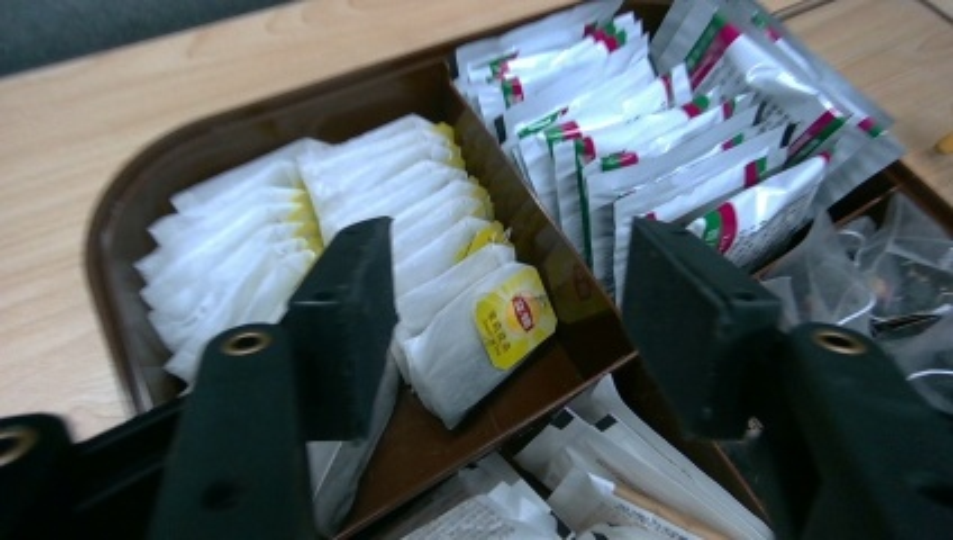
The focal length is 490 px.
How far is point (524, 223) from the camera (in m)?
0.174
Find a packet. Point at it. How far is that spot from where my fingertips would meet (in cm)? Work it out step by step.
Where the fingertips would meet: at (520, 278), depth ≈ 11.2 cm
Packet: at (484, 331), depth ≈ 16.6 cm
Forward = object depth - fingertip depth = 16.6 - 11.2 = 5.4 cm
Right of the fingertips ≈ -0.7 cm
Down from the fingertips ≈ 1.9 cm
Distance = sqrt(forward^2 + right^2 + down^2) = sqrt(5.4^2 + (-0.7)^2 + 1.9^2) = 5.8 cm
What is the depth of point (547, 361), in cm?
18.6
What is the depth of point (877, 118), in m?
0.167
